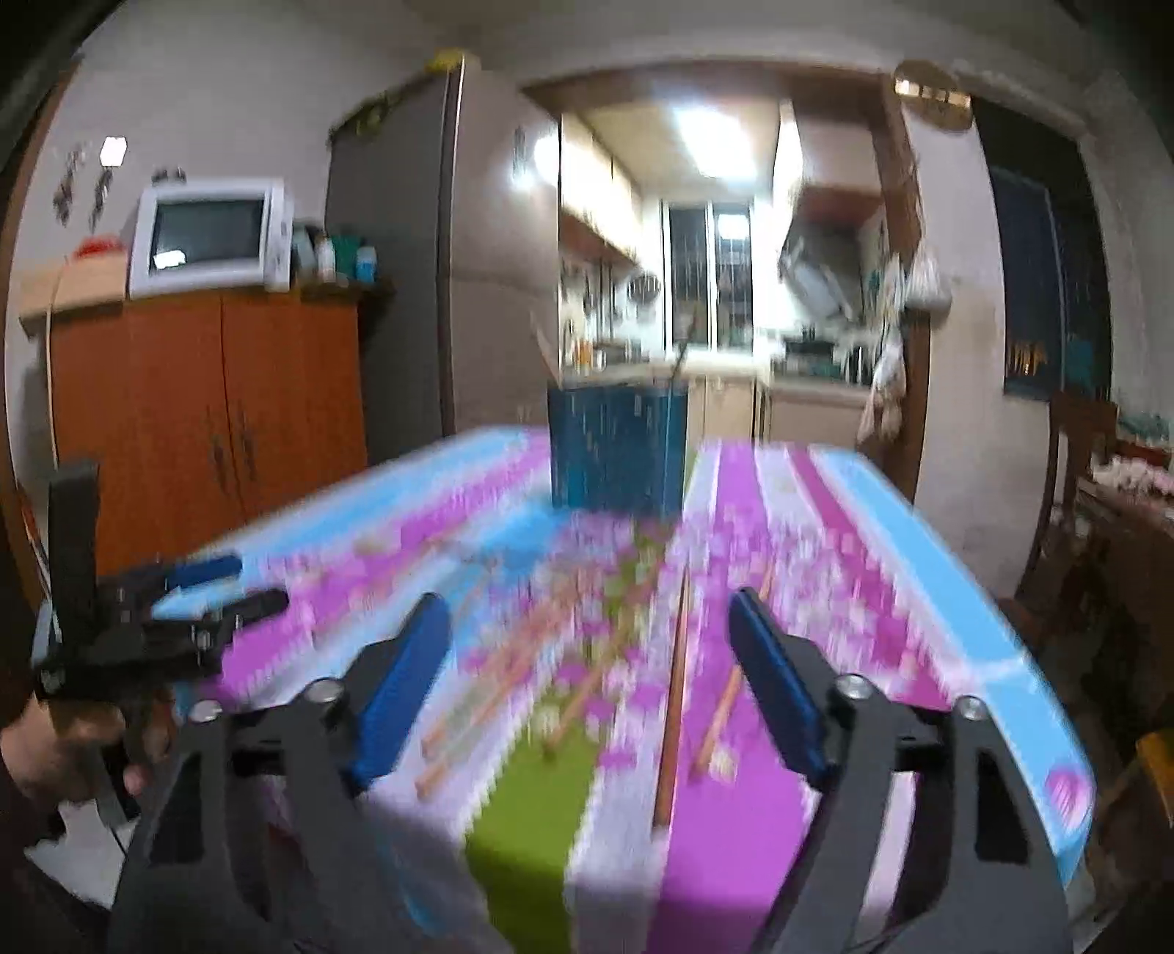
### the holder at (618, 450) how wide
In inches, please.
5.5

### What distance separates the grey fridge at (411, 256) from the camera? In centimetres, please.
100.7

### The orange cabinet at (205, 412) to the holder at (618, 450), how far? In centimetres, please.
82.9

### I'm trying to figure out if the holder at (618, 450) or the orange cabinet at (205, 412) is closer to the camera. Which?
holder

